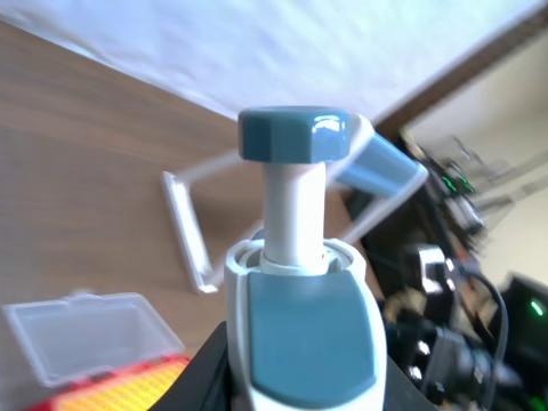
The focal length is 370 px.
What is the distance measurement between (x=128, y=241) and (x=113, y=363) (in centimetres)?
13.5

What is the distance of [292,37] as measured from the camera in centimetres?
63.7

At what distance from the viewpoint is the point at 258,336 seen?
6.7 centimetres

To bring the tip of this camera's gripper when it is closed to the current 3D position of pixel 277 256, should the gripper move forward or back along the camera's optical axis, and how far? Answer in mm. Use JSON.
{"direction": "back", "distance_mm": 19}

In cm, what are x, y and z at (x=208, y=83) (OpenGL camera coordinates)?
(-11.6, 21.5, -65.8)

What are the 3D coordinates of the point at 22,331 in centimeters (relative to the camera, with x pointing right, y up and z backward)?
(-20.2, -10.1, -29.8)

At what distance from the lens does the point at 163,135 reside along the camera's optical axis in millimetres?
561

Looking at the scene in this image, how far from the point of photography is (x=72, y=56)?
484 millimetres

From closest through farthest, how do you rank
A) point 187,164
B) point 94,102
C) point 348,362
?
1. point 348,362
2. point 94,102
3. point 187,164

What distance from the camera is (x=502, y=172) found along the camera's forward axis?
3131 millimetres

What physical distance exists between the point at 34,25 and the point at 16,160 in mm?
193

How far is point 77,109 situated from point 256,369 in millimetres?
476

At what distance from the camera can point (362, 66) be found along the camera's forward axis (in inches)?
31.51

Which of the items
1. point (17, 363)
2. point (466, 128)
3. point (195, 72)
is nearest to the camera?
point (17, 363)

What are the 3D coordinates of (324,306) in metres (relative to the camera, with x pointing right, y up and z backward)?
(0.010, -0.019, -0.071)

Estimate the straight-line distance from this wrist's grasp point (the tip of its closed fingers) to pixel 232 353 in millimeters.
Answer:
28

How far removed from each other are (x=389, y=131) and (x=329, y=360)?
1.19 meters

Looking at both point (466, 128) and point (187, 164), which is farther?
point (466, 128)

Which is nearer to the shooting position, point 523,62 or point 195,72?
point 195,72

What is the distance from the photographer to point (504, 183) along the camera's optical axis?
3.12 meters

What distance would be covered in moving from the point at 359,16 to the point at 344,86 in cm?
19.5

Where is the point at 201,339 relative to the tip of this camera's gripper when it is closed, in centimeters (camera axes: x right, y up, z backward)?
(-8.8, -12.3, -34.3)

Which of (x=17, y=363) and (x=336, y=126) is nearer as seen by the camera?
(x=336, y=126)

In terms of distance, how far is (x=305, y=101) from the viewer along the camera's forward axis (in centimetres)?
83.4

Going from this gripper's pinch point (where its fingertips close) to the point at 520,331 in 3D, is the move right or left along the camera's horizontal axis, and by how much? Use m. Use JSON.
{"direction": "right", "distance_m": 0.221}

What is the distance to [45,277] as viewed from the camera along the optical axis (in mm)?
332

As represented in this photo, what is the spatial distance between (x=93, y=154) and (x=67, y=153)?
31mm
